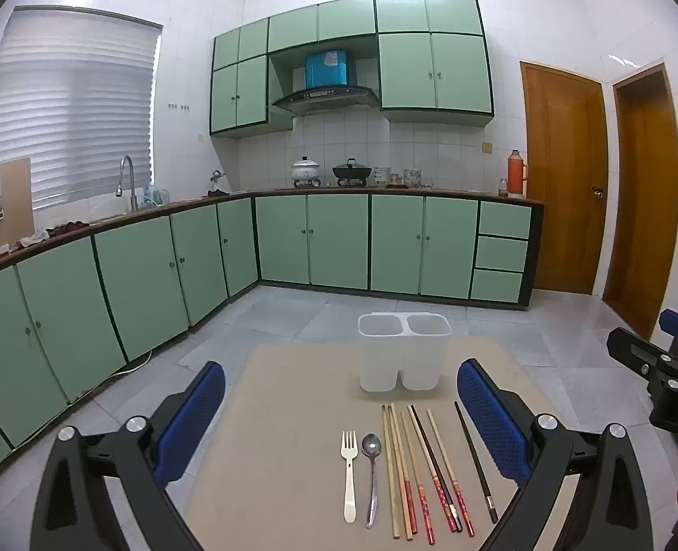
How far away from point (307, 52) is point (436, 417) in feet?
8.19

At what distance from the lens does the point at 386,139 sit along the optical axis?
7.166ft

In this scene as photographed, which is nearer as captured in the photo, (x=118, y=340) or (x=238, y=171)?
(x=118, y=340)

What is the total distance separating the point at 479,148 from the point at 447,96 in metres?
0.60

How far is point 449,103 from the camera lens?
156.8cm

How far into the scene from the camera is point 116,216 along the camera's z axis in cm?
144.9

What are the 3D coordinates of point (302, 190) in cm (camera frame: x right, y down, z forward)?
(-26.6, -61.1, 201.0)

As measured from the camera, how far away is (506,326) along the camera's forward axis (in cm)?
160.3

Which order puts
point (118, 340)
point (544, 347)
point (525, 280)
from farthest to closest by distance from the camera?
point (525, 280), point (544, 347), point (118, 340)

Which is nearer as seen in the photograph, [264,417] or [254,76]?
[264,417]

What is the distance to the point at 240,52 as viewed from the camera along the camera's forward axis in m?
1.84

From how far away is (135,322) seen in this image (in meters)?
1.22

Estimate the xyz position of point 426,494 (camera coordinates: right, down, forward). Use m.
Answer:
(0.108, 0.272, 0.272)

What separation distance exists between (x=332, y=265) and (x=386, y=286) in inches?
16.66

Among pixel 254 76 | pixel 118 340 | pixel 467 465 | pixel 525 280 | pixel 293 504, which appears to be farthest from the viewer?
pixel 254 76

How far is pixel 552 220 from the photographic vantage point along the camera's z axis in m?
1.93

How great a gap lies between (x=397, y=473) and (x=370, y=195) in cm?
175.2

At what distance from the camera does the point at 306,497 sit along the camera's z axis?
27.8 cm

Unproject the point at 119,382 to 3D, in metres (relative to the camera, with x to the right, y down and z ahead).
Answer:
(-1.122, 0.542, 1.088)

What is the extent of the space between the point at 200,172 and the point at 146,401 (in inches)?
74.79

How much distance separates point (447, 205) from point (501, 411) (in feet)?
6.02

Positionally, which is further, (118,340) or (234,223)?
(234,223)

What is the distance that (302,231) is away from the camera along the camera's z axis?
211.0 cm
